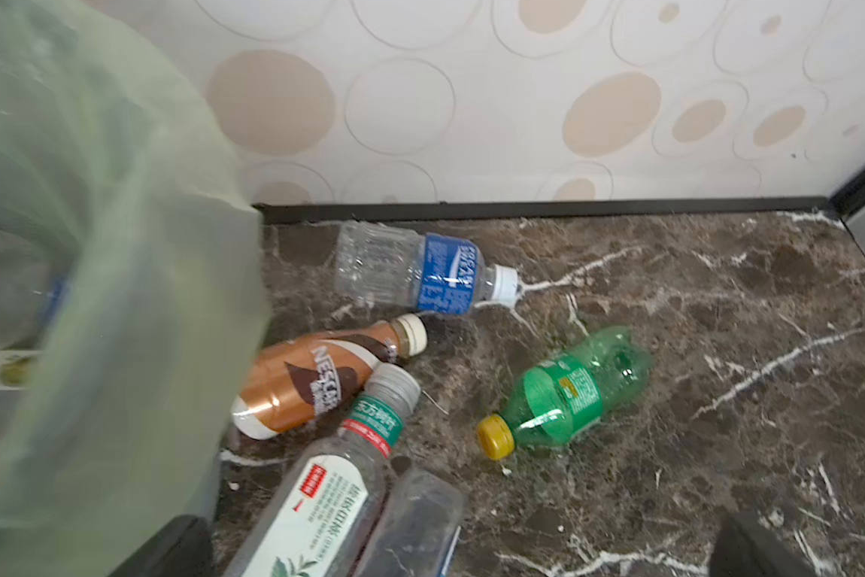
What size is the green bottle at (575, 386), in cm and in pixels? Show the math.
True size ≈ 15.5 cm
Opposite edges: (482, 448), (636, 347)
Size in the image = √((636 - 482)² + (448 - 347)²) = 184 px
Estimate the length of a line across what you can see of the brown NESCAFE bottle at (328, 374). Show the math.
True size ≈ 5.4 cm
Opposite edges: (312, 334), (341, 405)
Size in the image = √((341 - 312)² + (405 - 334)²) = 77 px
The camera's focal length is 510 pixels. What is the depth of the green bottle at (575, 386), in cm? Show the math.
Distance = focal length · true size / size in the image = 510 · 15.5 / 184 = 43.0 cm
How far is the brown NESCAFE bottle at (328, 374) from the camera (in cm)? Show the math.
Distance = focal length · true size / size in the image = 510 · 5.4 / 77 = 35.8 cm
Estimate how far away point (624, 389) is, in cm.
42.1
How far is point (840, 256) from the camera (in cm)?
63.6
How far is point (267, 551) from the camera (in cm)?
29.8
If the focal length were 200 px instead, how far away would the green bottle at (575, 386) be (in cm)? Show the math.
Distance = focal length · true size / size in the image = 200 · 15.5 / 184 = 16.8 cm
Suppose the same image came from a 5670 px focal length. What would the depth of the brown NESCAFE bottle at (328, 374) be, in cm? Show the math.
Distance = focal length · true size / size in the image = 5670 · 5.4 / 77 = 397.6 cm
